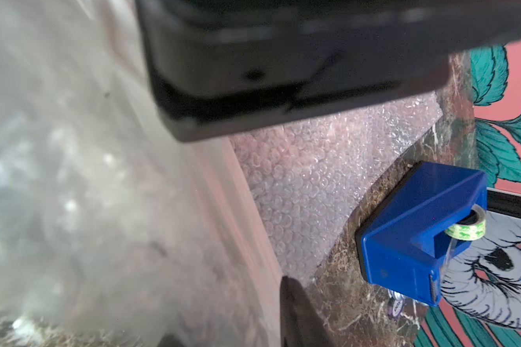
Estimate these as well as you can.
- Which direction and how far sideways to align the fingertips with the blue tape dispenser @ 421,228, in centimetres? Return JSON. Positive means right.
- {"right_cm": 16}
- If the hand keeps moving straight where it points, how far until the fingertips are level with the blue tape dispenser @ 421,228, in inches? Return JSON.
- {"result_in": 5}
